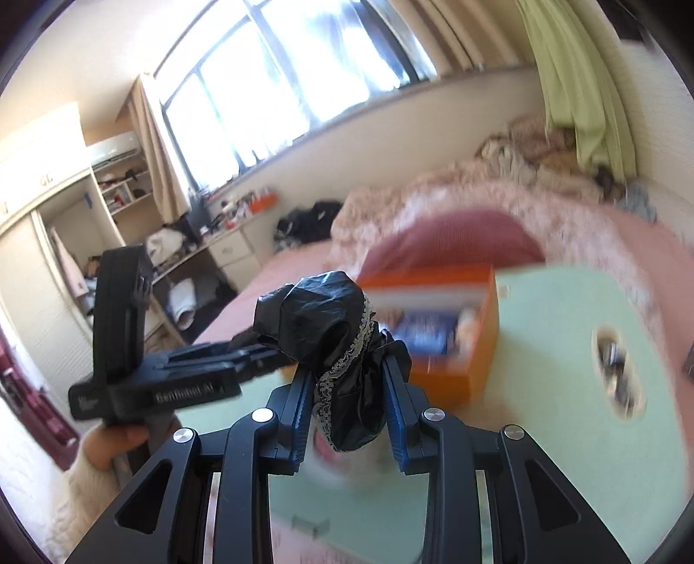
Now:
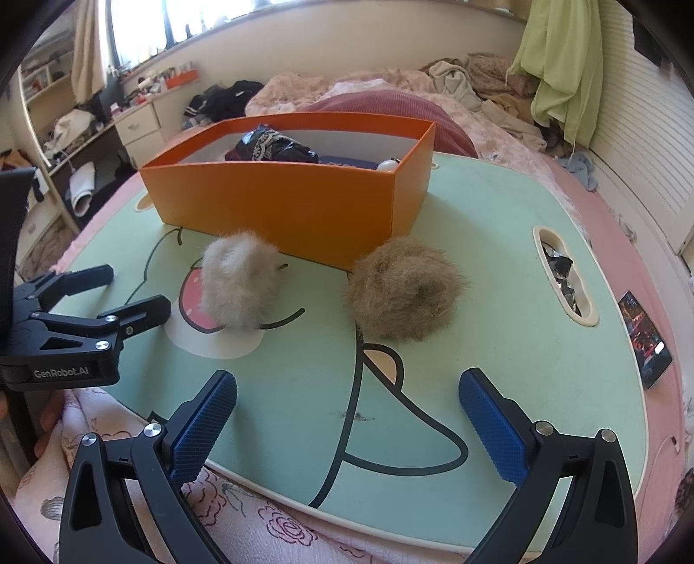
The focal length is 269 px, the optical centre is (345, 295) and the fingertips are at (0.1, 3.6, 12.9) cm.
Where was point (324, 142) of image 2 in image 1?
[409, 301]
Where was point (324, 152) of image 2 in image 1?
[411, 310]
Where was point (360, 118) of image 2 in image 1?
[435, 273]
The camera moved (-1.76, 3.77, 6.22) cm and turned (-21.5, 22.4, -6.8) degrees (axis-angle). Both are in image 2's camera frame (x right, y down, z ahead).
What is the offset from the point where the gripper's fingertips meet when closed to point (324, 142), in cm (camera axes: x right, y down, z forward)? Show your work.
Same point in image 1: (409, 301)
Lens distortion: too large to triangulate
Depth by eye ~ 22.6 cm
Right of the camera ~ -2.1 cm
Down from the camera ~ -14.6 cm
From the fingertips = (right, down, depth) - fingertips = (-2.1, -14.6, 22.6) - (0.1, 3.6, 12.9) = (-2.2, -18.2, 9.7) cm
Between the fingers? no
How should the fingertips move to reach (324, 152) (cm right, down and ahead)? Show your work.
Same point in image 1: (411, 310)
Lens distortion: too large to triangulate
Depth by eye ~ 23.3 cm
Right of the camera ~ -2.1 cm
Down from the camera ~ -13.8 cm
From the fingertips = (right, down, depth) - fingertips = (-2.1, -13.8, 23.3) - (0.1, 3.6, 12.9) = (-2.2, -17.4, 10.4) cm
Between the fingers? no
